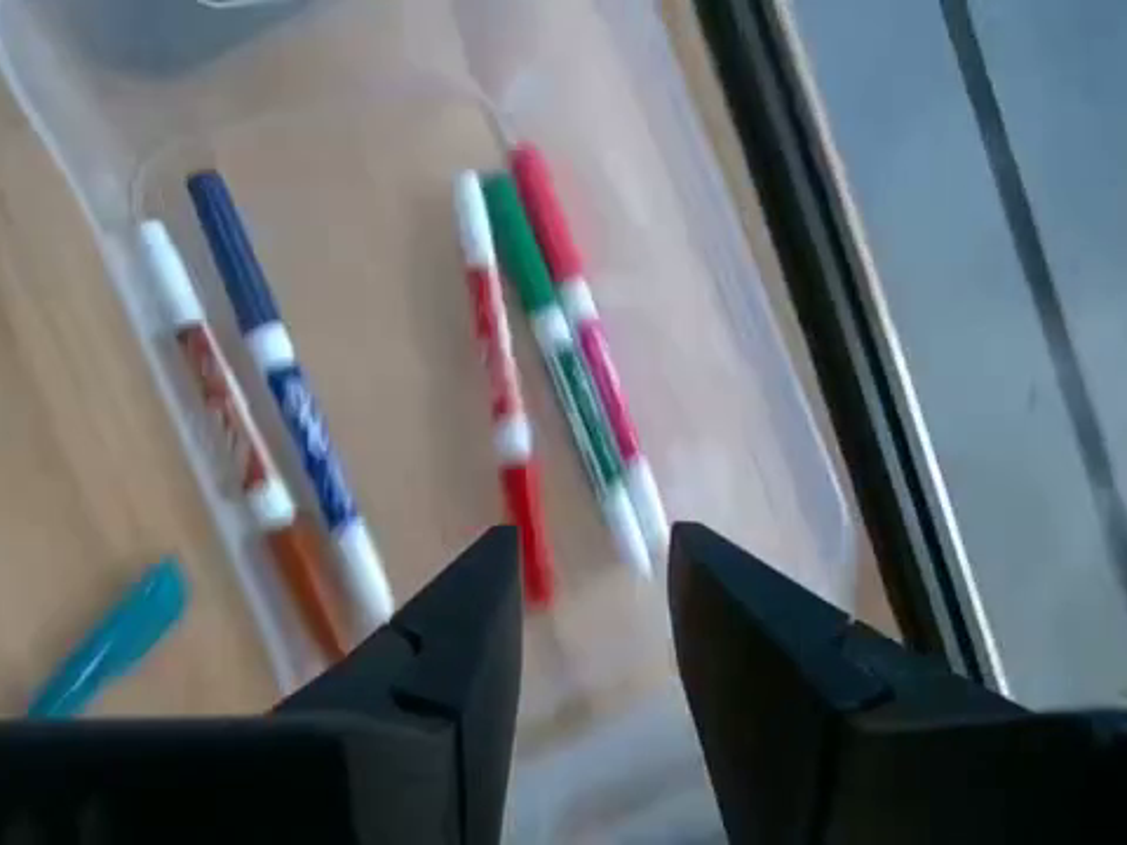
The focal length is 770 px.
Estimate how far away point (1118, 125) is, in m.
1.61
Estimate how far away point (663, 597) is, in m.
0.25
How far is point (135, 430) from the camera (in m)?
0.21
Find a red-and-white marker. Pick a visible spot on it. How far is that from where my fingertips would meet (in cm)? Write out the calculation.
Where the fingertips would meet: at (602, 555), depth ≈ 10.9 cm
Red-and-white marker: at (494, 329), depth ≈ 23.5 cm
Forward = object depth - fingertip depth = 23.5 - 10.9 = 12.6 cm
Right of the fingertips ≈ -2.1 cm
Down from the fingertips ≈ -4.8 cm
Total distance = √(forward² + right² + down²) = √(12.6² + (-2.1)² + (-4.8)²) = 13.6 cm
